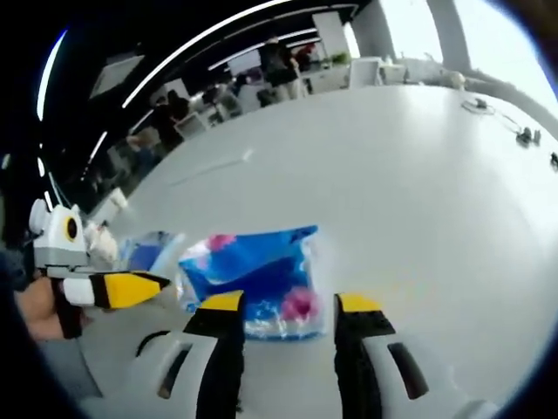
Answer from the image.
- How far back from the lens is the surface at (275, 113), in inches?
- 25.3 in
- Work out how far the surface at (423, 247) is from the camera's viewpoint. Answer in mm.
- 129 mm
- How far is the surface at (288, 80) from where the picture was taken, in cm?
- 203.1 cm
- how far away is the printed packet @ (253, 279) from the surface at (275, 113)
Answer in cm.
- 67.1 cm
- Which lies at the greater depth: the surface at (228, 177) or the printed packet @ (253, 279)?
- The surface at (228, 177)
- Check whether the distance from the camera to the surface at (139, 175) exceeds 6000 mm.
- No
